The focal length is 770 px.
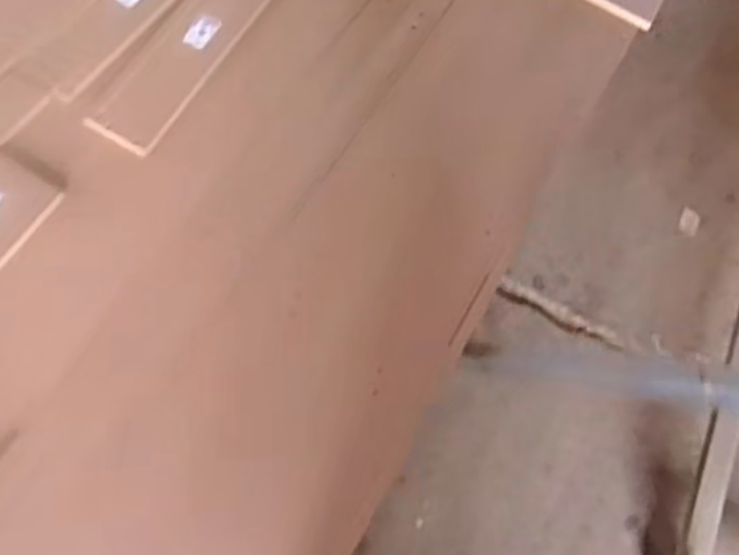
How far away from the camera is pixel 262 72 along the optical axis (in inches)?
46.74

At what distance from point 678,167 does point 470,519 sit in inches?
39.55

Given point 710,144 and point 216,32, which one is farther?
point 710,144

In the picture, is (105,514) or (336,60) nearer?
(105,514)

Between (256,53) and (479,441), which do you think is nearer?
(256,53)

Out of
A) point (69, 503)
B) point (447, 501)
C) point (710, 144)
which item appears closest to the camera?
point (69, 503)

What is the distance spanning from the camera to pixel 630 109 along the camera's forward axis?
79.78 inches

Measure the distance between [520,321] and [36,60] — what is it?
1.046m

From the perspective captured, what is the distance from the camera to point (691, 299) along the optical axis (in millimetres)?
1745

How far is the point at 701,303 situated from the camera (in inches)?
69.44

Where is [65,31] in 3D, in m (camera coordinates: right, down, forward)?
(-0.478, -0.390, 1.149)

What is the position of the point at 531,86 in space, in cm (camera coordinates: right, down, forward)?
(25.5, -30.5, 117.2)

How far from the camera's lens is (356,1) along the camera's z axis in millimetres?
1241

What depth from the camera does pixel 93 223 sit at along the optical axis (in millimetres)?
1071

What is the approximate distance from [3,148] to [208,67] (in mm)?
322

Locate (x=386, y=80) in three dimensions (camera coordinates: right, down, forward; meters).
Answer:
(0.028, -0.322, 1.195)

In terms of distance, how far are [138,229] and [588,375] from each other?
38.95 inches

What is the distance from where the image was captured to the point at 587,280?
65.68 inches

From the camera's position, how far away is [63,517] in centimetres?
100.9

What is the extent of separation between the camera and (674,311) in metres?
1.709

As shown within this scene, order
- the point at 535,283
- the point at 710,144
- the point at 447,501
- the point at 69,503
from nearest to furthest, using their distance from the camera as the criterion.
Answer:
the point at 69,503
the point at 447,501
the point at 535,283
the point at 710,144

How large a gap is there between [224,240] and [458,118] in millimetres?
398

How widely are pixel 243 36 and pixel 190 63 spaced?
3.87 inches
